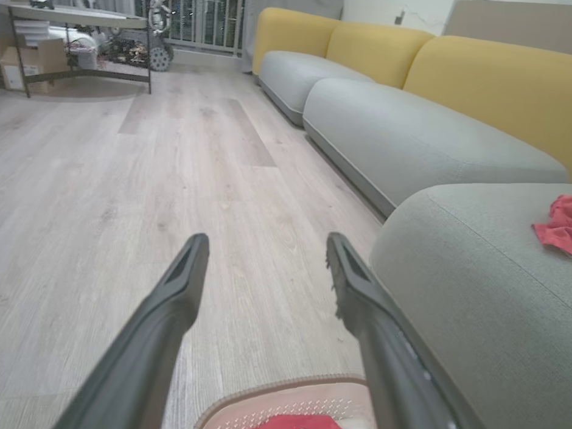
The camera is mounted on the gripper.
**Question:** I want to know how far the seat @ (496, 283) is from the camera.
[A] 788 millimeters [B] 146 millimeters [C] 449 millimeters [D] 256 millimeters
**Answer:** C

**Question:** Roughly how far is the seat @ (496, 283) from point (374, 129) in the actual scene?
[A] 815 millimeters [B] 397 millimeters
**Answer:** A

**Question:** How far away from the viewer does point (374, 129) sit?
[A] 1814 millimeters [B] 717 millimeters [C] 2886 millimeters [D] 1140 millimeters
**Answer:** D

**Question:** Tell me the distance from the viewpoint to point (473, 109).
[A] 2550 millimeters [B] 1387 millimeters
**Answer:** B

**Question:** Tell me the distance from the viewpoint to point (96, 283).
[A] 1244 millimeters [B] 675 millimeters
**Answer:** B

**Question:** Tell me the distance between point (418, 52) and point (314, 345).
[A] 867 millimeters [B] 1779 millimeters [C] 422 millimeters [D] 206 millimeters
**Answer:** B

